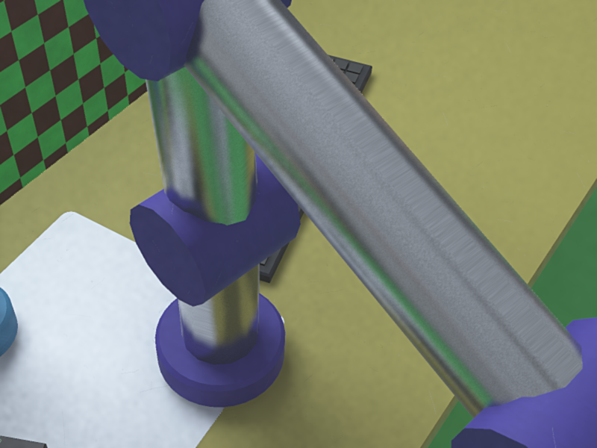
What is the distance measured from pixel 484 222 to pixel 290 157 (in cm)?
50.8

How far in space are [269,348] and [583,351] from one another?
0.376 metres

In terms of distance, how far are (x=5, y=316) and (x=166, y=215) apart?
257 millimetres

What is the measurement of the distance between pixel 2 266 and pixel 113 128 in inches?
8.79

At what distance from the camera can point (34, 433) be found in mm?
753

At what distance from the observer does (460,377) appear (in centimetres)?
45.0

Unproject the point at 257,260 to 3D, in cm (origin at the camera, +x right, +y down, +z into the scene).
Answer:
(-3.1, 2.8, 67.0)

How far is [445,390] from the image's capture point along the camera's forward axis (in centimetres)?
79.9

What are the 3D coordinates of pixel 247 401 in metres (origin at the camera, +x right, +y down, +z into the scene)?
(-0.046, 0.158, 0.777)

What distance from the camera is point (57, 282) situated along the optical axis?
86.1 centimetres

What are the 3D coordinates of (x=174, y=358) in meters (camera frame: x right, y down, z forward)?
(-0.109, 0.118, 0.768)

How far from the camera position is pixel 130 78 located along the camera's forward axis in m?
1.571

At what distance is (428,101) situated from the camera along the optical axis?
3.501ft

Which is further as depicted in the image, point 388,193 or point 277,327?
point 277,327

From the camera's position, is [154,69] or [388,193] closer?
[388,193]

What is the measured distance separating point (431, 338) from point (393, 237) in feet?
0.184

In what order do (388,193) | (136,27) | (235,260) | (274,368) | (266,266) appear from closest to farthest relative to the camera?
(388,193), (136,27), (235,260), (274,368), (266,266)

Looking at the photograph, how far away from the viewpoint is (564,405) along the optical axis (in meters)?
0.420

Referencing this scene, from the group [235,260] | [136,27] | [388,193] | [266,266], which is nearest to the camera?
[388,193]

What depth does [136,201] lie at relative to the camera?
93.8 cm

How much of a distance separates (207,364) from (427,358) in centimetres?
33.7

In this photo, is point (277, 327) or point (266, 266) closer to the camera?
point (277, 327)

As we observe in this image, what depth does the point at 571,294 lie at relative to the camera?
1.661 metres
